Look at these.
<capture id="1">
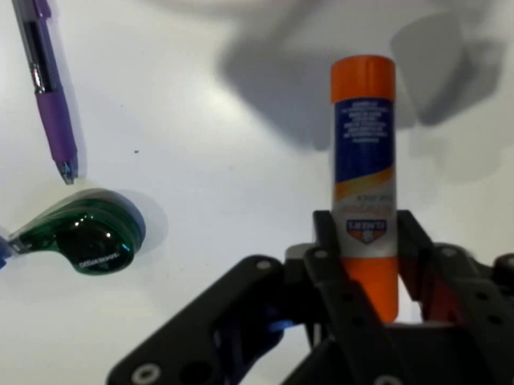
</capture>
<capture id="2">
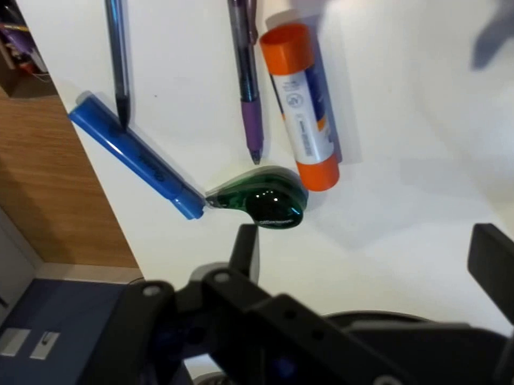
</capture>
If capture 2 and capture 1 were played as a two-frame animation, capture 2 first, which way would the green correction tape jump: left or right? left
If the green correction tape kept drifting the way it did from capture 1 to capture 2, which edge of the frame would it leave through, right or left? right
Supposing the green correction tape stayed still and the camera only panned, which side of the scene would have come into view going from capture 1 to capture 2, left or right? left
